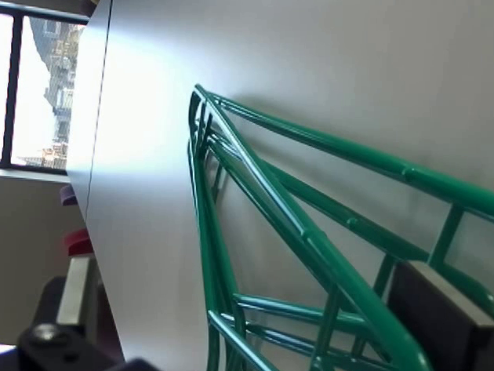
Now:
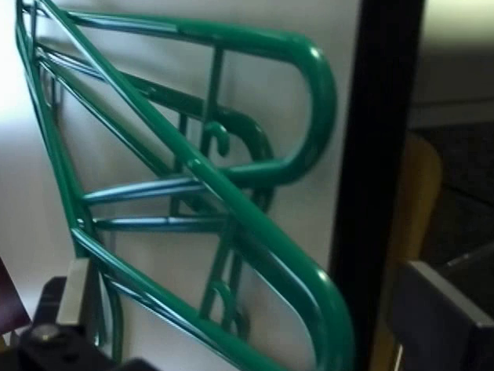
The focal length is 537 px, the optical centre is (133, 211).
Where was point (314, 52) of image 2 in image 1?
out of view
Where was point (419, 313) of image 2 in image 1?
on the gripper
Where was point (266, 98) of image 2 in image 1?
out of view
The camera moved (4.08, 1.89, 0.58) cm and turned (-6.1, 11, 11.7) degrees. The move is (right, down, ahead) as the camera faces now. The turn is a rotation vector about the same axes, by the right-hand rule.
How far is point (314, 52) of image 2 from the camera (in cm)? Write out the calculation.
Same point in image 1: out of view, so can't triangulate
Depth ≈ 16.1 cm
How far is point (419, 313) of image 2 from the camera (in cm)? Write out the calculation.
Same point in image 1: it moves with the camera, so can't triangulate
Depth ≈ 14.7 cm
